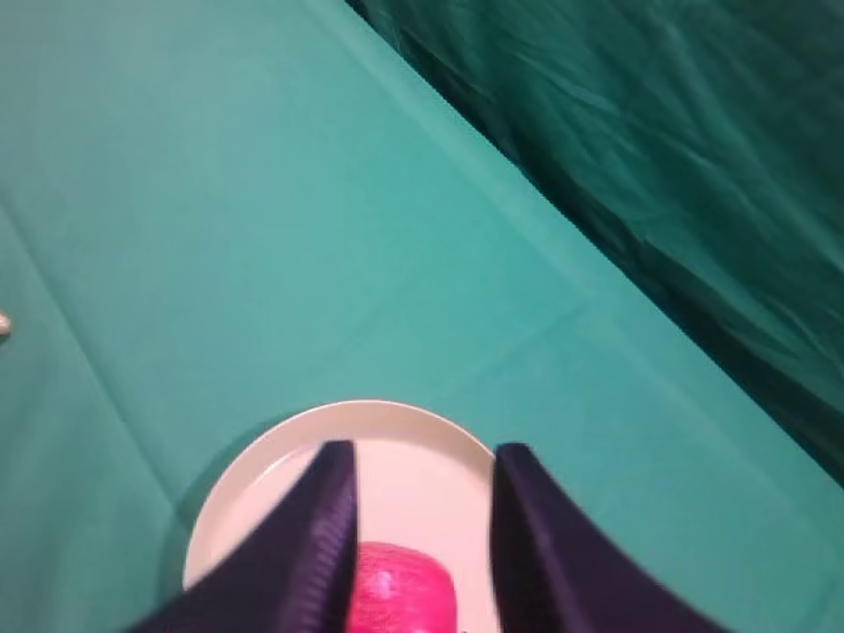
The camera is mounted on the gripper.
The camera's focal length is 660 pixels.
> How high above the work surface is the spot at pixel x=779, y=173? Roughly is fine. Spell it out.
five inches
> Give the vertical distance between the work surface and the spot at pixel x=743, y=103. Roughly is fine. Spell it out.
five inches
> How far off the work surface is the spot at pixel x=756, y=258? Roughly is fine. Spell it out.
two inches
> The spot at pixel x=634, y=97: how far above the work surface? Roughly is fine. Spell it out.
four inches
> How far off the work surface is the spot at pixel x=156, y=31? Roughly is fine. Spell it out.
zero inches
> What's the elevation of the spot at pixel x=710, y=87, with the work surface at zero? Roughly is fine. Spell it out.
five inches
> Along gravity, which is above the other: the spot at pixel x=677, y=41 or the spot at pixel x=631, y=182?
the spot at pixel x=677, y=41
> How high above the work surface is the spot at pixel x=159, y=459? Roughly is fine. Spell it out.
zero inches
